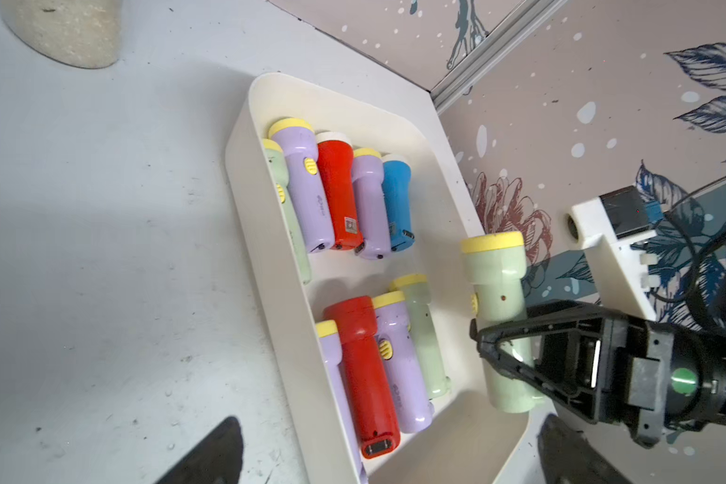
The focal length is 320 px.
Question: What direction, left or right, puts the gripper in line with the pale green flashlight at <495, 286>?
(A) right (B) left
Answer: A

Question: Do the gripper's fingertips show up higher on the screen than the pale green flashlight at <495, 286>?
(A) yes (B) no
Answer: B

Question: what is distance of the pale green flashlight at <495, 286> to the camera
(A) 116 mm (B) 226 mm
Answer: B

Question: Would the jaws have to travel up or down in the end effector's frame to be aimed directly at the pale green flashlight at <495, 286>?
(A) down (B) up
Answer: A

